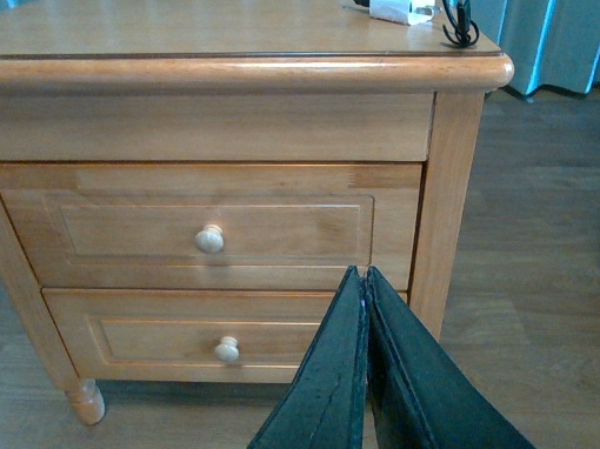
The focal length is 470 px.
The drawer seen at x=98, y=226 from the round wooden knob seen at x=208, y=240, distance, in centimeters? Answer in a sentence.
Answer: Measured point to point, the drawer seen at x=98, y=226 and the round wooden knob seen at x=208, y=240 are 10.8 centimeters apart.
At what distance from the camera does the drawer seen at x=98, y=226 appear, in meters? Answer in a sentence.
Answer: In this image, the depth of the drawer seen at x=98, y=226 is roughly 0.429 meters.
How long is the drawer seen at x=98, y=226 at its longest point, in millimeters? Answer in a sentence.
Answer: The span of the drawer seen at x=98, y=226 along its longest direction is 368 millimeters.
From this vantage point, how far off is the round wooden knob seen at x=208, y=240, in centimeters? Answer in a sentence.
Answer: The distance between the lens and the round wooden knob seen at x=208, y=240 is 41.0 centimeters.
